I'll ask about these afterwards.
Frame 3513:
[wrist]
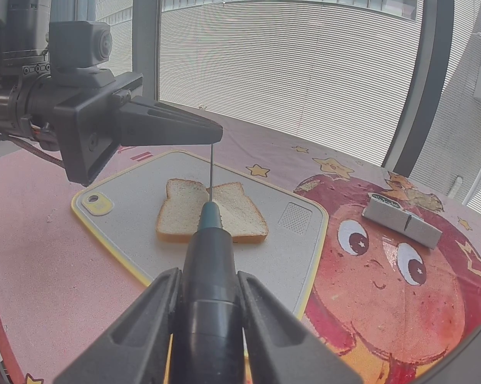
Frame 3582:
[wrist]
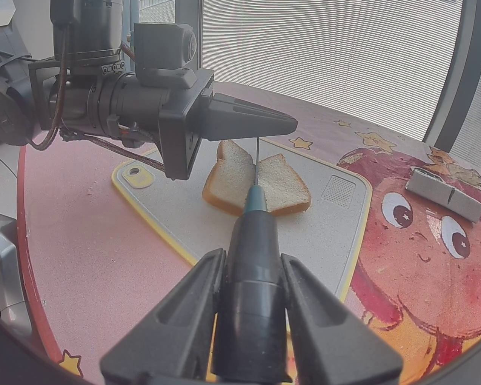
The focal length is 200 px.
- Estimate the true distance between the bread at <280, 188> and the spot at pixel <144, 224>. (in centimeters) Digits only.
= 13.0
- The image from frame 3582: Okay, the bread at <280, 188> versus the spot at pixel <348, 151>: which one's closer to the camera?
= bread at <280, 188>
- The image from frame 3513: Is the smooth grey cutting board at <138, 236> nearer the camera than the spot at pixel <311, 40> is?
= yes
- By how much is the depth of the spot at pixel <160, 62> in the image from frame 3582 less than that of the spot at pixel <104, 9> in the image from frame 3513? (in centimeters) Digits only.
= 88.1
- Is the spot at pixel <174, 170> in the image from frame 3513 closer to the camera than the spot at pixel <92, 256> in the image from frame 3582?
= no
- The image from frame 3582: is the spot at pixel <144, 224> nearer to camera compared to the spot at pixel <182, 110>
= no
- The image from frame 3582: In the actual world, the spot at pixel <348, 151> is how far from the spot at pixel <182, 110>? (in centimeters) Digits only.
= 27.4
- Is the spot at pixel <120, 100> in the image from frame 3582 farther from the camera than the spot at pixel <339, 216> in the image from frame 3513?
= no
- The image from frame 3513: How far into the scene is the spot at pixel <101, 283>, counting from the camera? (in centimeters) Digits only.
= 13.1
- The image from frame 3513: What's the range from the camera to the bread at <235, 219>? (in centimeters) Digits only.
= 19.5
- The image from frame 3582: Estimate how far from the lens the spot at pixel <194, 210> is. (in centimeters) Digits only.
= 18.4
